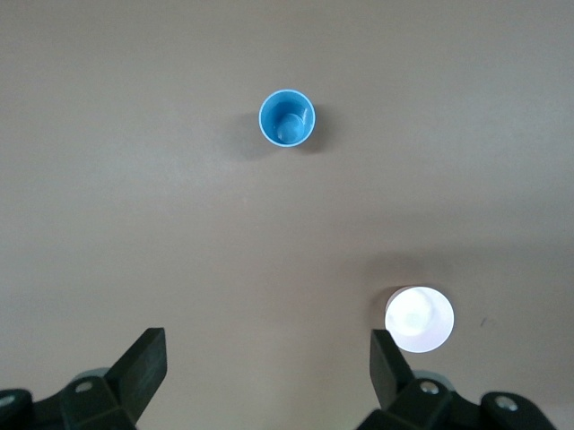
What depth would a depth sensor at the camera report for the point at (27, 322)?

665 mm

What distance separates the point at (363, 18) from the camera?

591 mm

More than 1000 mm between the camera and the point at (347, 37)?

no

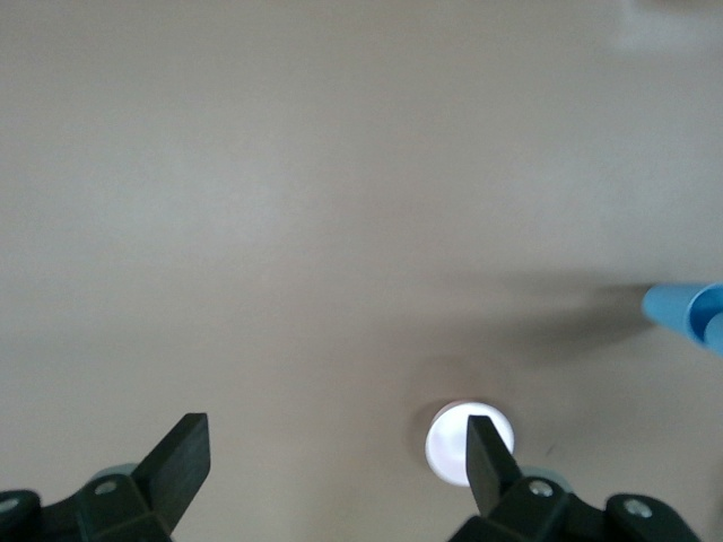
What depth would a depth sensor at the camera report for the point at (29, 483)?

662 mm

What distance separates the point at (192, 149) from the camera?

610 mm

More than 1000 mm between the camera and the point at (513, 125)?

no

